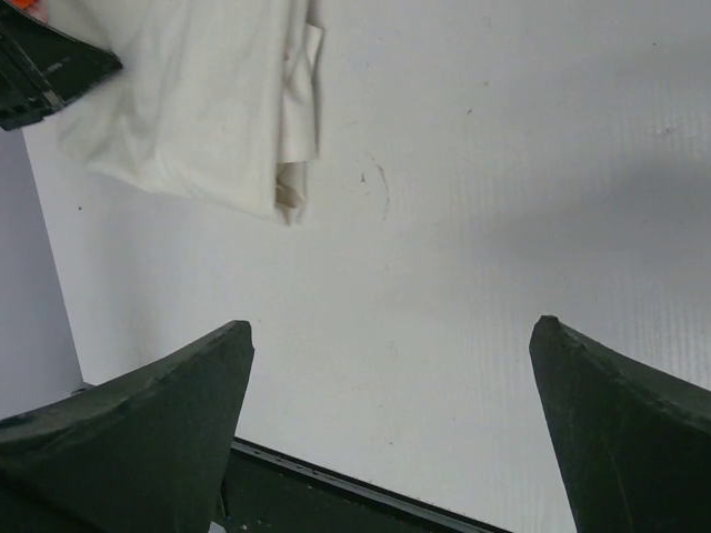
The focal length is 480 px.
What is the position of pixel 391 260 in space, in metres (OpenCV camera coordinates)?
(0.024, -0.005, 0.316)

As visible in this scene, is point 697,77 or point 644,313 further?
point 644,313

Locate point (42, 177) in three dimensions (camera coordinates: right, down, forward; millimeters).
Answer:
(-422, -121, 679)

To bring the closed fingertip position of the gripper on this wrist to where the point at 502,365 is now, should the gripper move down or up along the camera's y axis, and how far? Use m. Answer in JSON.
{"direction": "down", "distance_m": 0.042}

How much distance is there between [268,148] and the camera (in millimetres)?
363

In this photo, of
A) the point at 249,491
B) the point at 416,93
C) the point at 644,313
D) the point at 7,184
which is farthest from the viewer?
the point at 7,184

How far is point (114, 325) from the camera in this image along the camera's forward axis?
0.627m

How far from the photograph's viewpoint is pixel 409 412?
0.335 metres

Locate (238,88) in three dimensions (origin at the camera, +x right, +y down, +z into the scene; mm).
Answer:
(-88, -136, 370)

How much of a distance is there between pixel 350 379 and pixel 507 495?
13.6 cm

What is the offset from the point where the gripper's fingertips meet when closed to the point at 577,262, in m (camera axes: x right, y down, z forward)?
(0.104, -0.019, 0.089)

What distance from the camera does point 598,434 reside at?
0.317 ft

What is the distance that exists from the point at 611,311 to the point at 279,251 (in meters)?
0.248

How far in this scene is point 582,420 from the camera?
10.4cm

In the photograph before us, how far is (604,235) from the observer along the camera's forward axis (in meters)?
0.226

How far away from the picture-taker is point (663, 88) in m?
0.198

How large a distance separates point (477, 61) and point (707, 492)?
0.236m

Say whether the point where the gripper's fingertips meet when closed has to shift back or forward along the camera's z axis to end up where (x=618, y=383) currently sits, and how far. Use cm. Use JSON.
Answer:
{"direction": "back", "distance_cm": 6.1}

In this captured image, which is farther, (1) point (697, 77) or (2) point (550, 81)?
(2) point (550, 81)

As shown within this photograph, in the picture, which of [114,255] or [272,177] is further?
[114,255]

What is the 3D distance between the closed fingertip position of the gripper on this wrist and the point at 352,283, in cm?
19.5

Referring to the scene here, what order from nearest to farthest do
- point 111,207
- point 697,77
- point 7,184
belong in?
point 697,77 → point 111,207 → point 7,184

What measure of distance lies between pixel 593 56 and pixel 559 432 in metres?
0.179

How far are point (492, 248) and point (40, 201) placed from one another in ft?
2.231

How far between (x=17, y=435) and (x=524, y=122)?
23.9cm

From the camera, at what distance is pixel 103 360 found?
2.217ft

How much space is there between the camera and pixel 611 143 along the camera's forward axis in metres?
0.216
